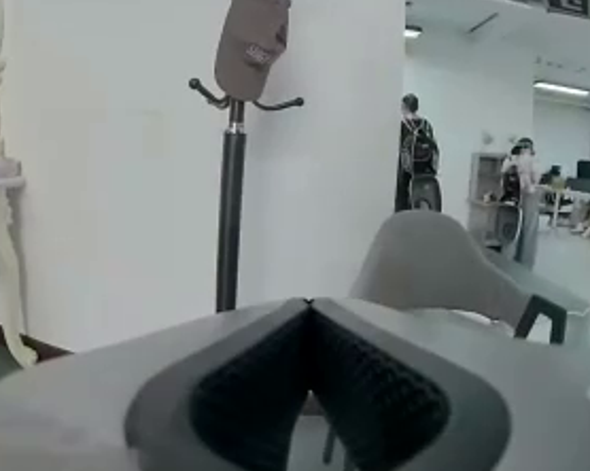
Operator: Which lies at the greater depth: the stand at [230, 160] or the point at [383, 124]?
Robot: point at [383, 124]
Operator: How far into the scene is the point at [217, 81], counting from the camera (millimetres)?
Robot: 555
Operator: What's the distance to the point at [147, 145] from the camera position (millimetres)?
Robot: 868
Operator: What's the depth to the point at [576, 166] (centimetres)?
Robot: 418.0
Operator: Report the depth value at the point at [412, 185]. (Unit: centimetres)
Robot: 271.4
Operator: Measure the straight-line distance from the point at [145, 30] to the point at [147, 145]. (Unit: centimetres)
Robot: 36.1
